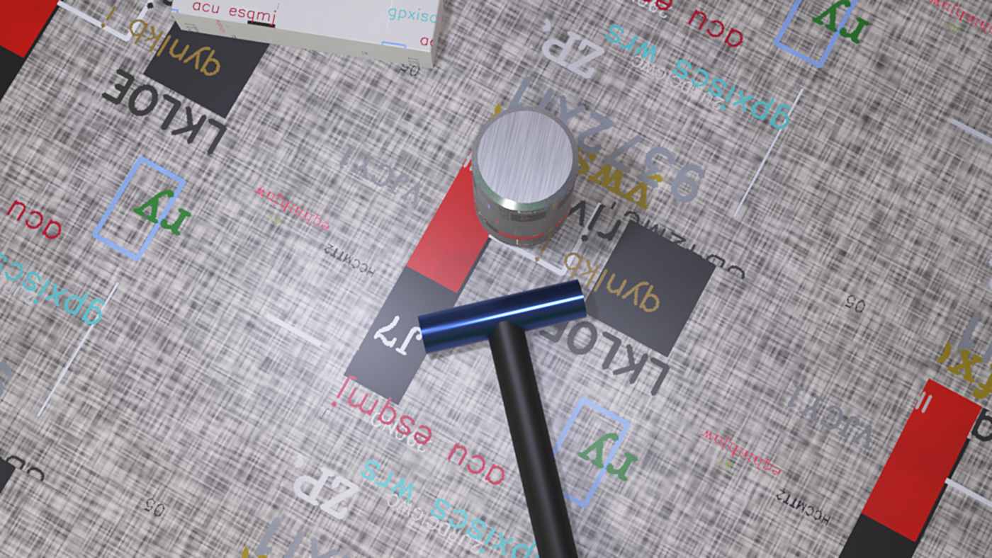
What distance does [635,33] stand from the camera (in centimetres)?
109.3

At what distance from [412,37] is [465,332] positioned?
0.20 meters

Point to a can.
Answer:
[523,175]

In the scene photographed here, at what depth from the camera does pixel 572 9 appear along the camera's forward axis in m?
1.10

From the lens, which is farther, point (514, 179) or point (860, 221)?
point (860, 221)

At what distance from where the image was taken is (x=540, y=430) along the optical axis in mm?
1022

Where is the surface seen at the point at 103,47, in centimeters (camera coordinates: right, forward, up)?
(-27.5, 109.2, 16.2)

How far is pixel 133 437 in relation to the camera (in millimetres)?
1045

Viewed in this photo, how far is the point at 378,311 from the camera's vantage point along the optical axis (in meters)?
1.06

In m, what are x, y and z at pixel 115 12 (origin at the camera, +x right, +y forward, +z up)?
(-0.267, 1.097, 0.187)

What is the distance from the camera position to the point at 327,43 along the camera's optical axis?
107.1 cm

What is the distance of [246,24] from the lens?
105.7 centimetres

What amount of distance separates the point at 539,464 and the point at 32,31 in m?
0.47

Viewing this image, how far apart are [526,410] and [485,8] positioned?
0.29 meters

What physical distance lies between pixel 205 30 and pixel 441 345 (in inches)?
10.95

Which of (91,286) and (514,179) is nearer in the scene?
(514,179)

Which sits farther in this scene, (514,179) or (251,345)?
(251,345)

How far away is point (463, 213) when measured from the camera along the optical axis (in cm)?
107.1
